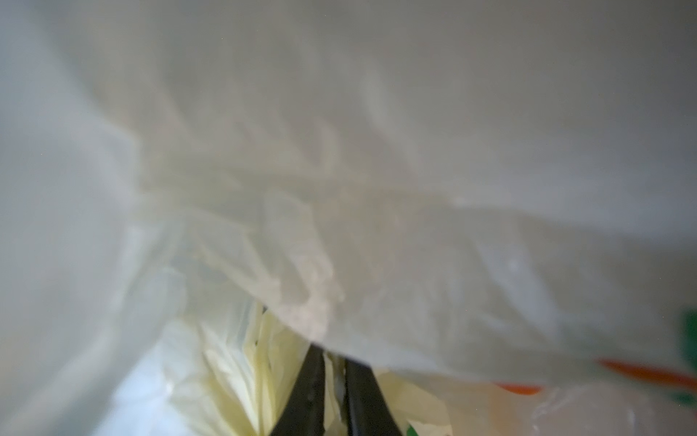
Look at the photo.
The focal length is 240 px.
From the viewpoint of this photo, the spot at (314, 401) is 6 centimeters away.
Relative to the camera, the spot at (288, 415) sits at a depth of 6 centimeters.
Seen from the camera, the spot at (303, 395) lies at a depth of 7 centimeters.
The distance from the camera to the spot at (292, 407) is 6 centimeters.
